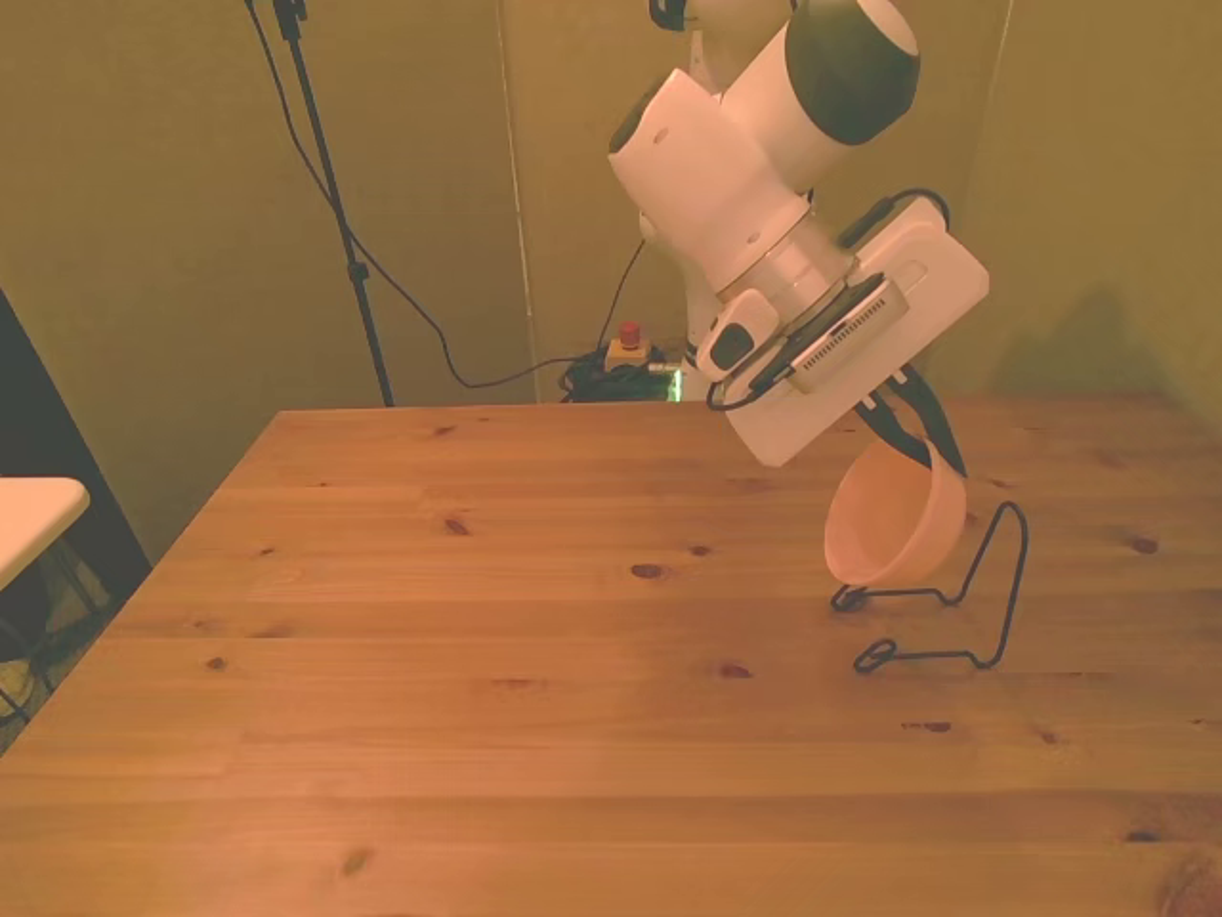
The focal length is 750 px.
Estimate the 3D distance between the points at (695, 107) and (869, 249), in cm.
14.9
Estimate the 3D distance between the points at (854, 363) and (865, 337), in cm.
2.0
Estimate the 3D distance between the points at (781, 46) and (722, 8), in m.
0.199
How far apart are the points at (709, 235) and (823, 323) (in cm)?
9.7
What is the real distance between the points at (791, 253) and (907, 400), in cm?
14.0
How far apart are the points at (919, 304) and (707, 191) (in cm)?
16.4
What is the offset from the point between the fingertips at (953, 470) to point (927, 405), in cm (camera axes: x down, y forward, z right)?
-4.6, -2.2, -2.9
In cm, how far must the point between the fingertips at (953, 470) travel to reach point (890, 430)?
6.1
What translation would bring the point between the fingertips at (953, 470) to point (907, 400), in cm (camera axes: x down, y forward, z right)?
-5.1, -2.2, -4.3
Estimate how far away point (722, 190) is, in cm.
47.9
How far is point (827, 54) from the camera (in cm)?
46.9
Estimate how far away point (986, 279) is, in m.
0.503
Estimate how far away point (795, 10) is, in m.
0.637
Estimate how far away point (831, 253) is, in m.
0.495
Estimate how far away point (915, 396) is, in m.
0.535
